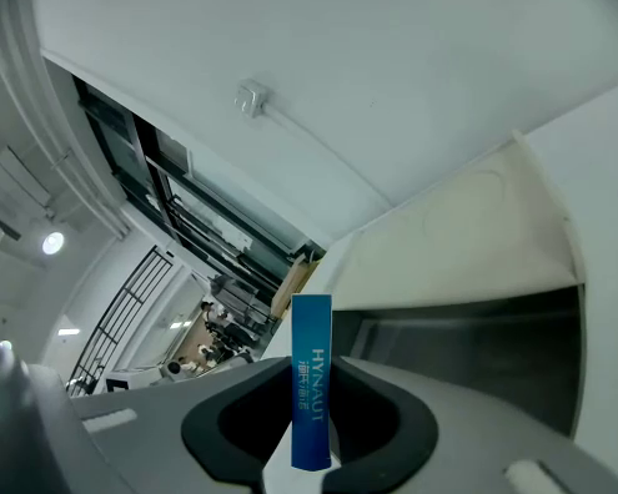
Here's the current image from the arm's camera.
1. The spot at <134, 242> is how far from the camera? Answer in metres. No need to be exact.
4.13
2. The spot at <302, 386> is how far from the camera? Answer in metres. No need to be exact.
0.08
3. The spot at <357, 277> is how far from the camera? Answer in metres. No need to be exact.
0.22
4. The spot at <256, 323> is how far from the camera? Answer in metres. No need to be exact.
3.75
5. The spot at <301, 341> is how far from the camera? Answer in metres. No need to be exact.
0.09
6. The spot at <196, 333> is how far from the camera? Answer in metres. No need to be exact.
4.50
